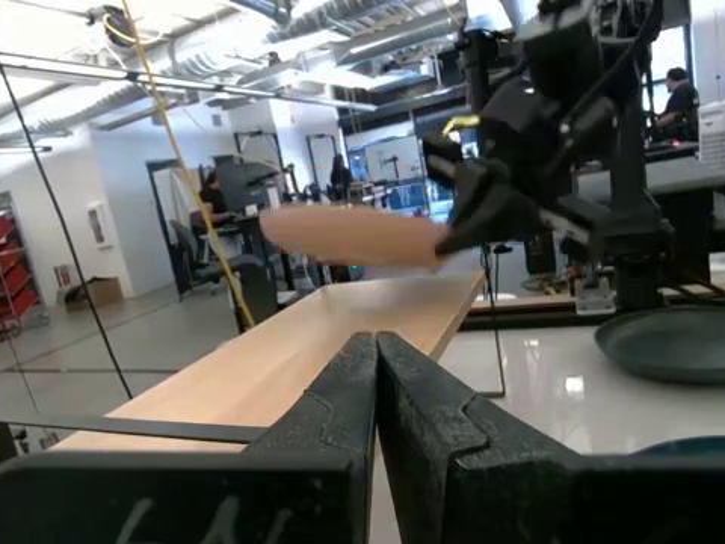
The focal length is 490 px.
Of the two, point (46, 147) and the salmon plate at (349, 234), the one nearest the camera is the salmon plate at (349, 234).
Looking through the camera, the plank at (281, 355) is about 14.5 inches away.
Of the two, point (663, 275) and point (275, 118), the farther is point (275, 118).
